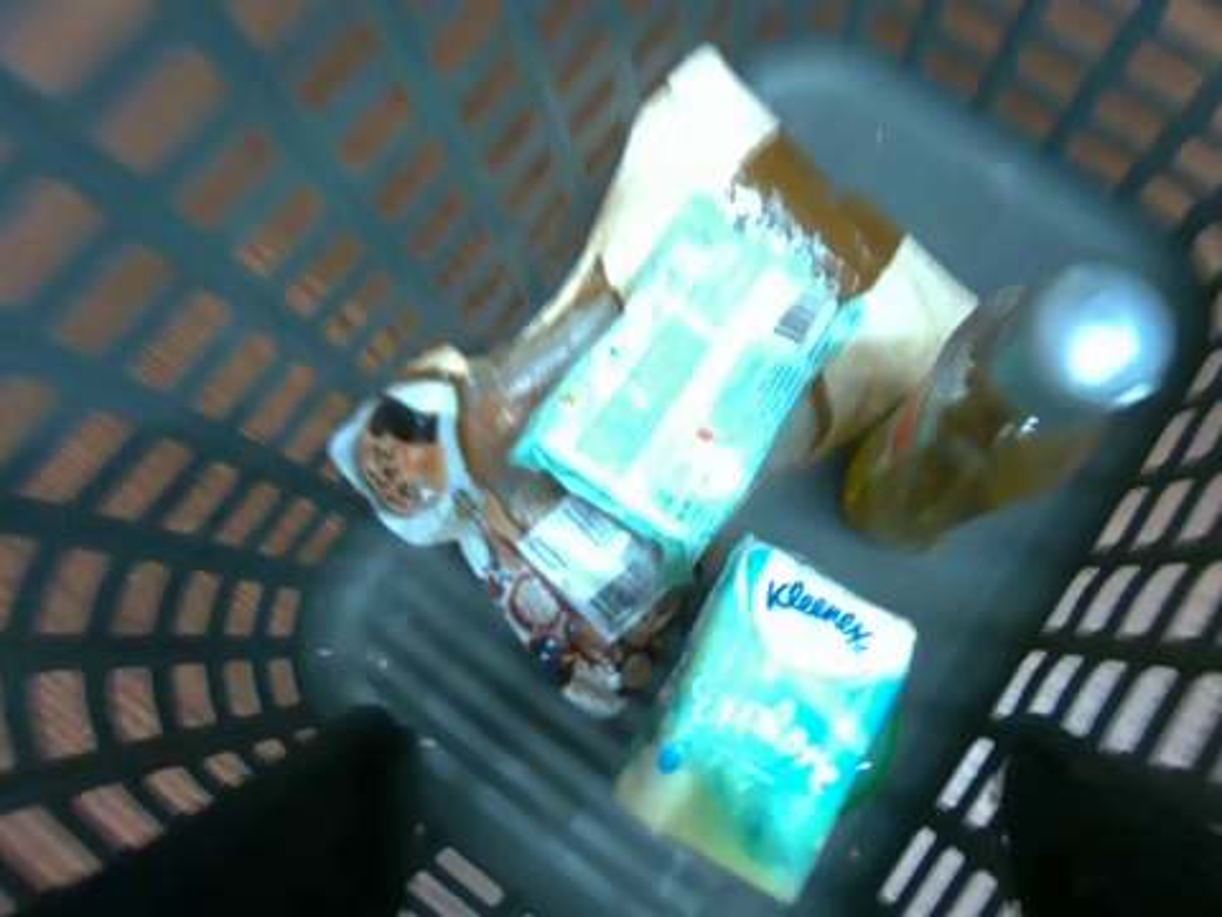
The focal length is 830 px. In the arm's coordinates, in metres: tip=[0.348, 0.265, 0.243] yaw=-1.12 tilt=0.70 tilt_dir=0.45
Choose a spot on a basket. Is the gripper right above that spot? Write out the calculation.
Basket: pixel (230, 194)
Going straight down, the gripper lands at: (688, 708)
Error right in the image ≈ -0.106 m
Error up in the image ≈ 0.112 m
Image right, in the arm's axes = (cos(yaw), sin(yaw)) = (cos(-1.12), sin(-1.12)) = (0.436, -0.900)
Image up, in the arm's axes = (-sin(yaw), cos(yaw)) = (0.900, 0.436)
Move = error right × image right + error up × image up = -0.106 × (0.436, -0.900) + 0.112 × (0.900, 0.436) = (0.055, 0.144) m
Target = tip + move = (0.348, 0.265) + (0.055, 0.144) = (0.403, 0.409) m
Length of the move = √(0.055² + 0.144²) = 0.154 m
Lined up (within 0.02 m)? 0.154 ≥ 0.02, so no
